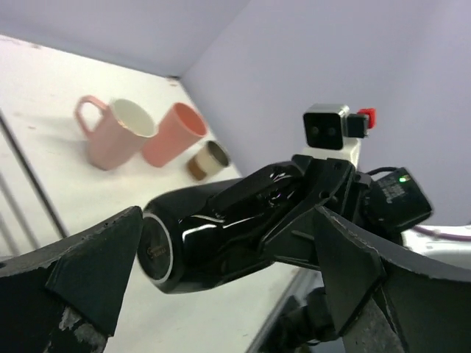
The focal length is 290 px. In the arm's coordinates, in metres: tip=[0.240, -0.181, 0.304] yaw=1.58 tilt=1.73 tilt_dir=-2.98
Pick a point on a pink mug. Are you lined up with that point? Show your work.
Pink mug: at (182, 128)
Spot straight below the gripper: below the image
Gap right in the image: about 0.022 m
Gap up in the image: about 0.383 m
Image right, in the arm's axes = (cos(yaw), sin(yaw)) = (cos(1.58), sin(1.58)) = (-0.009, 1.000)
Image up, in the arm's axes = (-sin(yaw), cos(yaw)) = (-1.000, -0.009)
Move = gap right * image right + gap up * image up = 0.022 * (-0.009, 1.000) + 0.383 * (-1.000, -0.009) = (-0.383, 0.019) m
Target = tip + move = (0.240, -0.181) + (-0.383, 0.019) = (-0.143, -0.162) m
Distance to move = sqrt((-0.383)^2 + 0.019^2) = 0.383 m
Lined up (within 0.02 m)? 0.383 >= 0.02, so no
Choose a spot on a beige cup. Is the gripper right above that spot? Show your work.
Beige cup: at (125, 128)
Spot straight below the gripper: below the image
Gap right in the image: about -0.057 m
Gap up in the image: about 0.290 m
Image right, in the arm's axes = (cos(yaw), sin(yaw)) = (cos(1.58), sin(1.58)) = (-0.009, 1.000)
Image up, in the arm's axes = (-sin(yaw), cos(yaw)) = (-1.000, -0.009)
Move = gap right * image right + gap up * image up = -0.057 * (-0.009, 1.000) + 0.290 * (-1.000, -0.009) = (-0.289, -0.060) m
Target = tip + move = (0.240, -0.181) + (-0.289, -0.060) = (-0.049, -0.241) m
Distance to move = sqrt((-0.289)^2 + (-0.060)^2) = 0.295 m
Lined up (within 0.02 m)? 0.295 >= 0.02, so no
